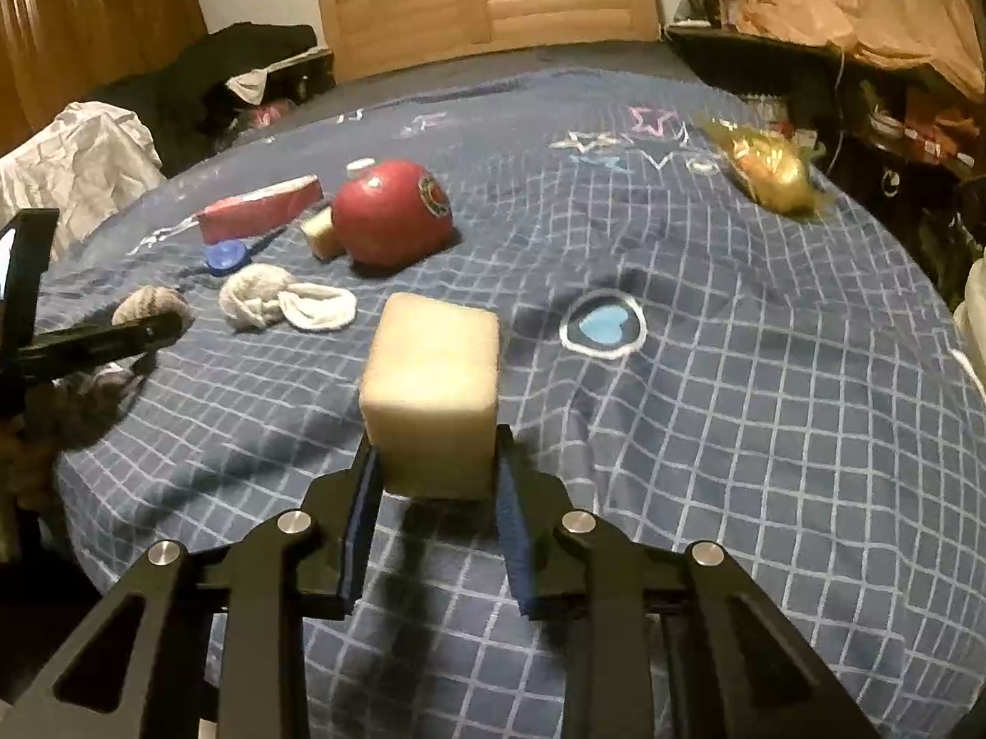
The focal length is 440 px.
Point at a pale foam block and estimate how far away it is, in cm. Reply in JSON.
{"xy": [430, 380], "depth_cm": 10.3}
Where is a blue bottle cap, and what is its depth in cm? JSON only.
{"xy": [224, 257], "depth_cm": 35.1}
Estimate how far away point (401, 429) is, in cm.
10.3
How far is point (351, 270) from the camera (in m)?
0.293
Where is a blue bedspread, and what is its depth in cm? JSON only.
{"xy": [787, 408], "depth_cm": 11.4}
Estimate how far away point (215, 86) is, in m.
1.504
